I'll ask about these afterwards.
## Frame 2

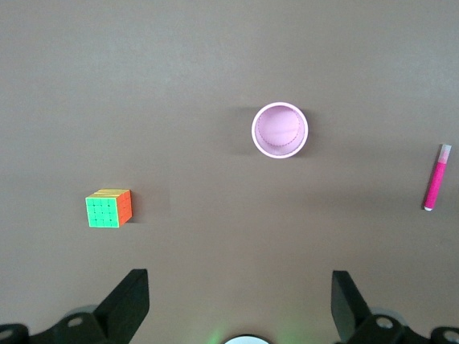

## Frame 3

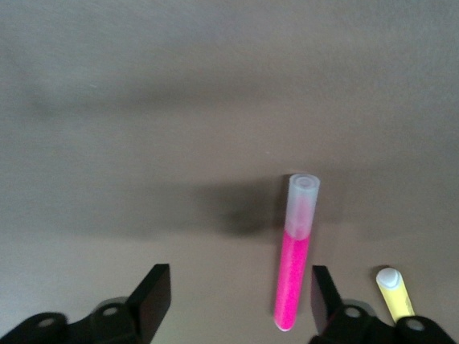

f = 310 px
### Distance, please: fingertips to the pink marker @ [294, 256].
about 0.041 m

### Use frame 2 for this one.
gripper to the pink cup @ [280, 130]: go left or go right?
right

